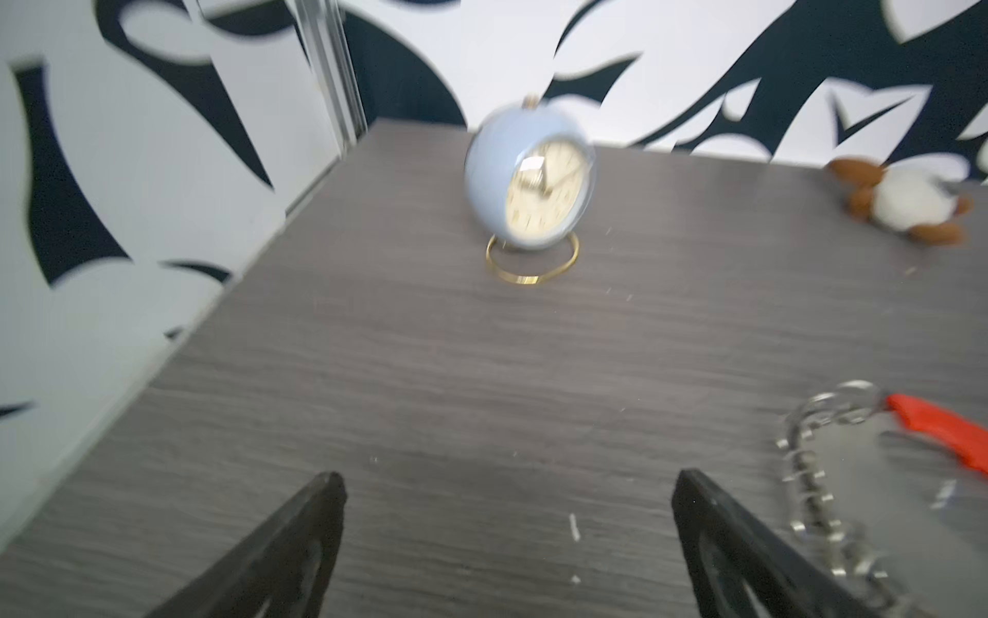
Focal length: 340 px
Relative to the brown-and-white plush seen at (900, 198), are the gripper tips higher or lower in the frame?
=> lower
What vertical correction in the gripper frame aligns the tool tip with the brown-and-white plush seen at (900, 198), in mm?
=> up by 24 mm
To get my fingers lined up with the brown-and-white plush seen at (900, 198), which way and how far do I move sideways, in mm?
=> right by 345 mm
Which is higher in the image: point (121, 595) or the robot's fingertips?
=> the robot's fingertips
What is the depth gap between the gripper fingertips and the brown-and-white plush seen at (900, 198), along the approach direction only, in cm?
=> around 23.6 cm
